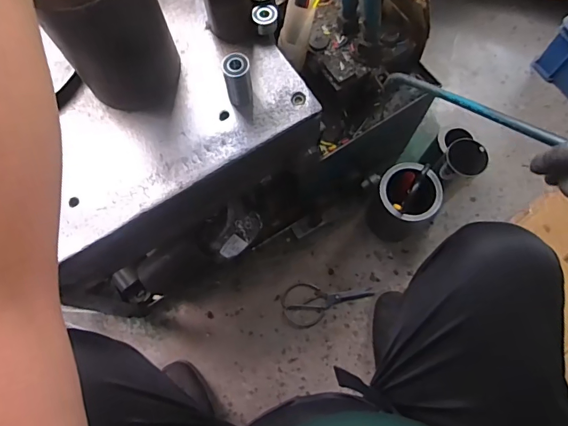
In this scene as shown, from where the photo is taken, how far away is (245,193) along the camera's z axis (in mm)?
902

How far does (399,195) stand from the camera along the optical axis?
2.727 feet

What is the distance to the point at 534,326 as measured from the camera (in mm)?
479

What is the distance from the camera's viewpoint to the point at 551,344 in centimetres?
47.6

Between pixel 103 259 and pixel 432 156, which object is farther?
pixel 432 156

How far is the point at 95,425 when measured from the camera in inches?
16.22

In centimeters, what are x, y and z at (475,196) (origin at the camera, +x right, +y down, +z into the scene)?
(45.0, -3.9, 100.3)

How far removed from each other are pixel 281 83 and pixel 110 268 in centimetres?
36.8

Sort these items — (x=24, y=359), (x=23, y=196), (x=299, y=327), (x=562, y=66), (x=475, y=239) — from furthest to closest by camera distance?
(x=562, y=66) → (x=299, y=327) → (x=475, y=239) → (x=23, y=196) → (x=24, y=359)

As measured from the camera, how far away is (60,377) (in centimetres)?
20.1

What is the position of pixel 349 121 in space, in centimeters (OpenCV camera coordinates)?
(12.0, -17.0, 78.3)

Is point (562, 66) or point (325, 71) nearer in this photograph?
point (325, 71)

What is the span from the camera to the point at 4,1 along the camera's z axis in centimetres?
21.7

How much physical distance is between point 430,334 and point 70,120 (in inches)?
21.19

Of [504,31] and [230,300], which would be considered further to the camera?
[504,31]

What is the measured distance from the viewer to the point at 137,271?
85.9 centimetres

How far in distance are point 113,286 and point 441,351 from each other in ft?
2.40

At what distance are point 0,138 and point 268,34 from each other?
1.572 feet

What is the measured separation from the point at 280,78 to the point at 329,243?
0.48 meters

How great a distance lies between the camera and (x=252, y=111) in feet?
1.89

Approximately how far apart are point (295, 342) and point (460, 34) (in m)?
0.92

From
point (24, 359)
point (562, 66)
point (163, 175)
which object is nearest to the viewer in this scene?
point (24, 359)

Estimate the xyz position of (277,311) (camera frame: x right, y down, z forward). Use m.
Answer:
(-0.015, 0.218, 0.933)
